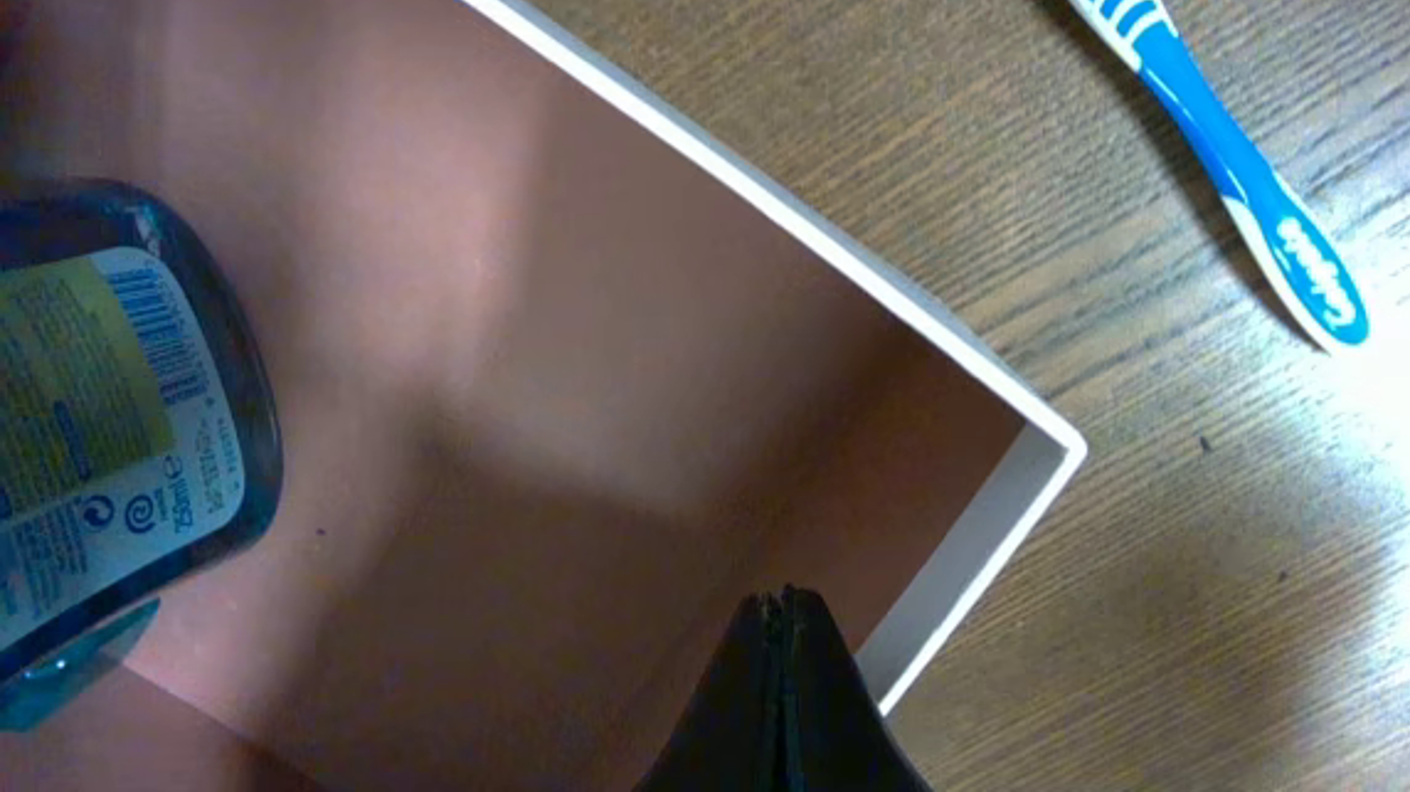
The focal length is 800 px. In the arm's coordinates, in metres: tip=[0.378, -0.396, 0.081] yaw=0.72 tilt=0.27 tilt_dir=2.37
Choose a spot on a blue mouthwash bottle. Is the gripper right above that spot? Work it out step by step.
Blue mouthwash bottle: at (139, 430)
Where the gripper would land: (796, 432)
Gap right in the picture ≈ -0.117 m
Gap up in the picture ≈ 0.009 m
Picture right, in the arm's axes = (cos(yaw), sin(yaw)) = (cos(0.72), sin(0.72)) = (0.752, 0.659)
Picture up, in the arm's axes = (-sin(yaw), cos(yaw)) = (-0.659, 0.752)
Move = gap right × picture right + gap up × picture up = -0.117 × (0.752, 0.659) + 0.009 × (-0.659, 0.752) = (-0.094, -0.070) m
Goal = tip + move = (0.378, -0.396) + (-0.094, -0.070) = (0.284, -0.466) m
Distance to move = √((-0.094)² + (-0.070)²) = 0.117 m
Lined up (within 0.02 m)? 0.117 ≥ 0.02, so no
